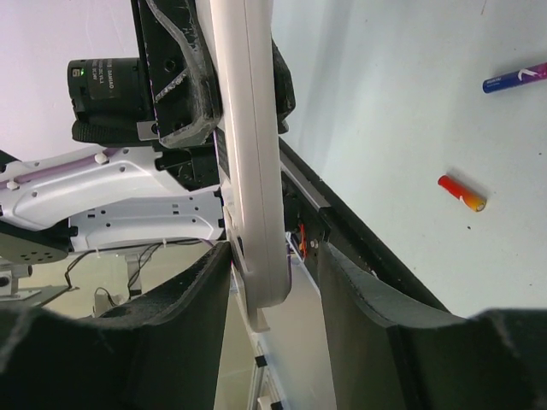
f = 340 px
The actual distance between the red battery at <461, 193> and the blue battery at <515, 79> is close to 4 inches.
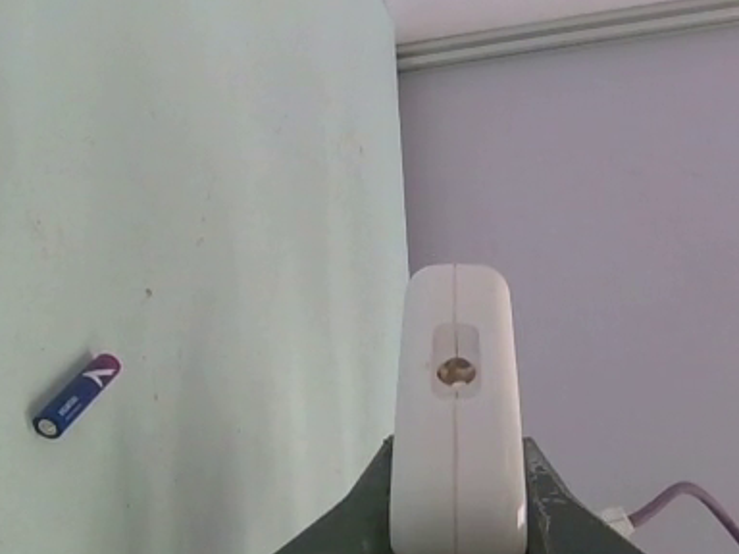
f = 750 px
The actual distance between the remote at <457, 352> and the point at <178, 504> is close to 11 inches.
